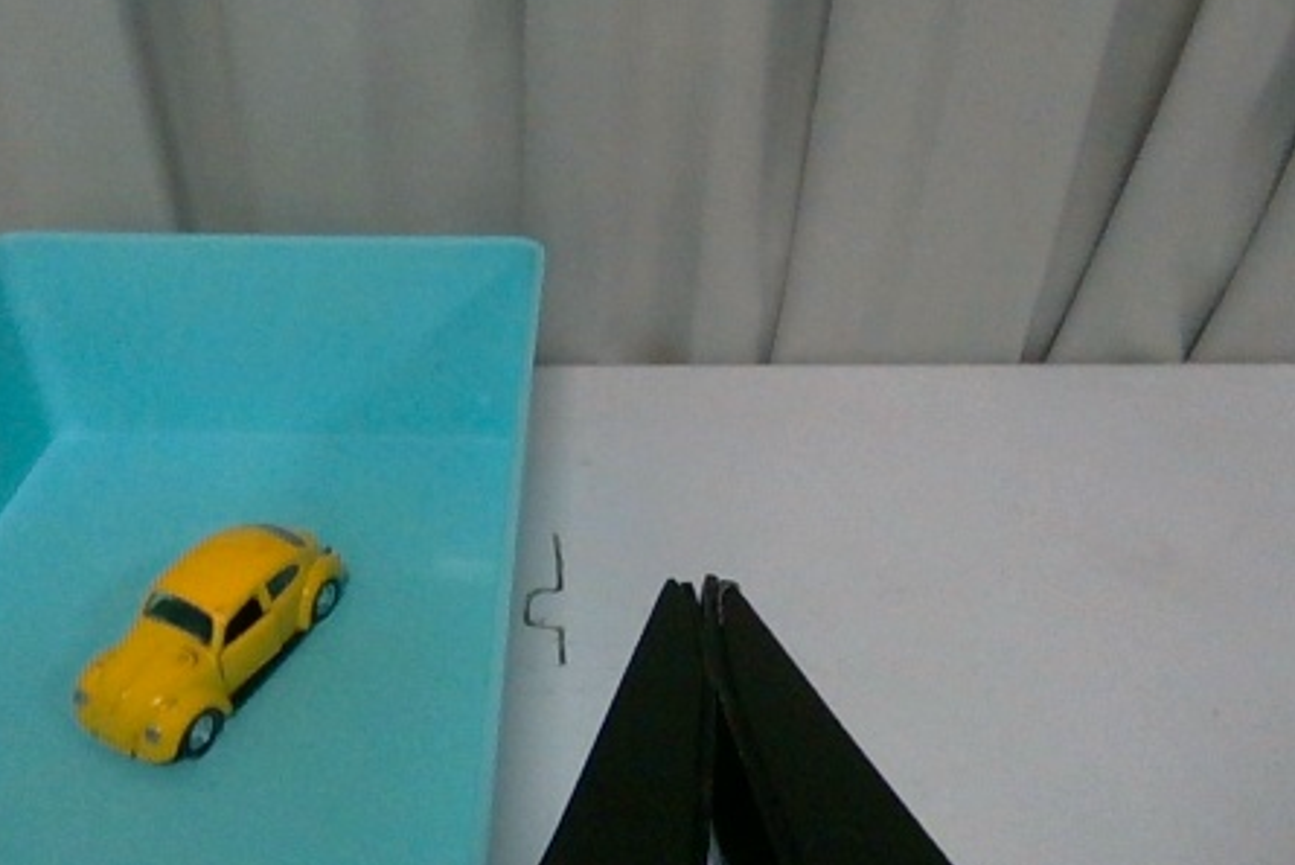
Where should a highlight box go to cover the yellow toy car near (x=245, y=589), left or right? left
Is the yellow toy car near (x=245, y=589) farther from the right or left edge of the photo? right
